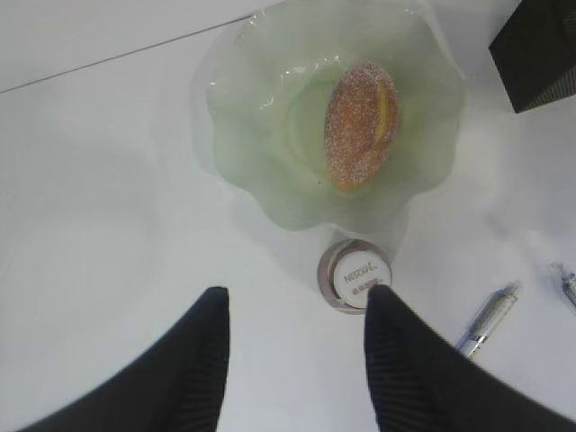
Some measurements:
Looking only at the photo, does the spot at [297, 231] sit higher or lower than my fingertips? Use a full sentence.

The spot at [297, 231] is higher in the photo.

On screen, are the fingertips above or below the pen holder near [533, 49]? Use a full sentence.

In the picture, the fingertips are below the pen holder near [533, 49].

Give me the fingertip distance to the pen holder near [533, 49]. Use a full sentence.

The Euclidean distance from the gripper fingertips to the pen holder is 0.344 m.

